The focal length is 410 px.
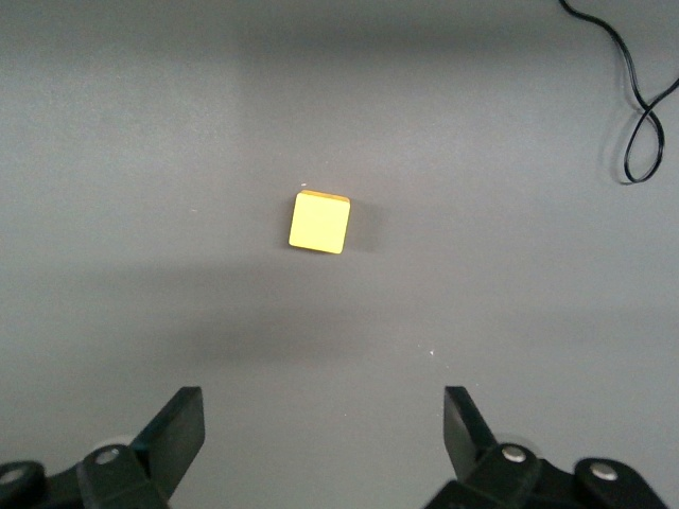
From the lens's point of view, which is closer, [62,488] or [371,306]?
[62,488]

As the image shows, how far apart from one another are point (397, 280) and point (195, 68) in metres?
0.294

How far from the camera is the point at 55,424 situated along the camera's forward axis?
479mm

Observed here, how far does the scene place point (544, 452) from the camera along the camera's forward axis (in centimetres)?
49.1

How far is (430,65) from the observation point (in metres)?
0.398

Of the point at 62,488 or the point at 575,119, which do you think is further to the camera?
the point at 575,119

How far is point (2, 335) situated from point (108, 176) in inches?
8.82

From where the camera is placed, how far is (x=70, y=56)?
0.394 metres

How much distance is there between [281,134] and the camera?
0.410 metres

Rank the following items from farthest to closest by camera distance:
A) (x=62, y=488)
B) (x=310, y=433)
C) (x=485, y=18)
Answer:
(x=310, y=433) > (x=485, y=18) > (x=62, y=488)

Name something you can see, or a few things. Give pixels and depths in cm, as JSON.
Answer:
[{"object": "block", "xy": [320, 223], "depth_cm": 37.8}]

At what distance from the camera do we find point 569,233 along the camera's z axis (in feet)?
1.422

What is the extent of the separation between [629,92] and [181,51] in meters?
0.442

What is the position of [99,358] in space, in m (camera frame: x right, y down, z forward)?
(-0.276, 0.117, 0.462)

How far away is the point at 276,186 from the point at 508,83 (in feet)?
0.828

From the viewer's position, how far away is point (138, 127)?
408 mm

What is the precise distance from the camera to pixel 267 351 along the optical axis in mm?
460

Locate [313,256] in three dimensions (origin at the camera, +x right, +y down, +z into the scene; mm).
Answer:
(-31, 0, 437)
